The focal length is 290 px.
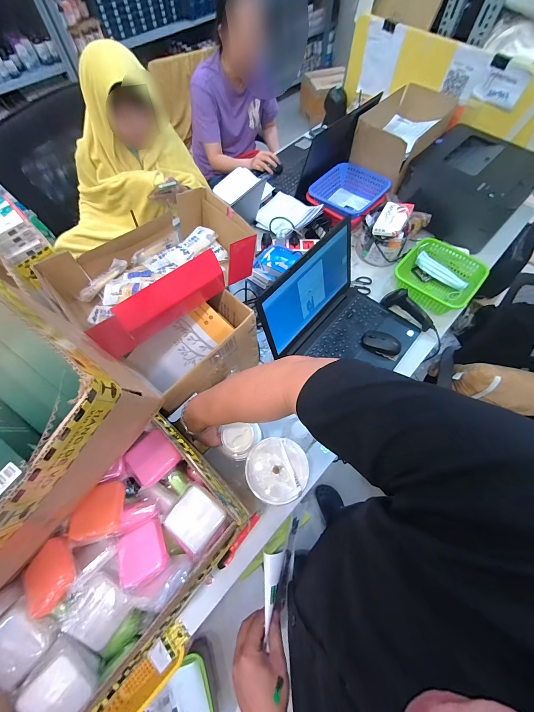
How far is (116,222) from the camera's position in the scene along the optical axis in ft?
3.64

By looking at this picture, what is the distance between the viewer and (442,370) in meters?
0.97

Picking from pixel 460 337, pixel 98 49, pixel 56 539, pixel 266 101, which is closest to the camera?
pixel 56 539

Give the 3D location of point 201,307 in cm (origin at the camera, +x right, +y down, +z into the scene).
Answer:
(-14.5, -10.8, 64.0)

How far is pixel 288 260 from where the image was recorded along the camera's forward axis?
0.86 m

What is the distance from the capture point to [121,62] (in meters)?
0.80

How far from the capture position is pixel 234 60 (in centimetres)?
114.7

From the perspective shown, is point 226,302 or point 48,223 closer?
point 226,302

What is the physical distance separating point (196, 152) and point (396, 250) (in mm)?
1159

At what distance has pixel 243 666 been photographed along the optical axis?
0.40 m

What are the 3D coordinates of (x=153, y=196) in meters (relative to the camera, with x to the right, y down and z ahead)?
(-0.377, -0.532, 0.956)

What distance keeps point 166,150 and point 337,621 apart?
1.32 metres

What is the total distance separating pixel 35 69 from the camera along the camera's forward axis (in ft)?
5.38

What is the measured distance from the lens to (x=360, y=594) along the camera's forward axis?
0.839 feet

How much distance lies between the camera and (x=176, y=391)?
553 millimetres

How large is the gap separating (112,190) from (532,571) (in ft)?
4.16

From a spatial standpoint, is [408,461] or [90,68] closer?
[408,461]

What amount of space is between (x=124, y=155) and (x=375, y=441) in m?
1.21

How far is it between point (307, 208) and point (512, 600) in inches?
43.51

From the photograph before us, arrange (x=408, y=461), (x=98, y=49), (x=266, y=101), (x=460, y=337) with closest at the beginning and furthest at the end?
(x=408, y=461) < (x=98, y=49) < (x=266, y=101) < (x=460, y=337)

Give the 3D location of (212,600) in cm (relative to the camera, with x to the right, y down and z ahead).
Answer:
(-11.2, 50.5, 59.2)

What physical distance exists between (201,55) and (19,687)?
2.04 m
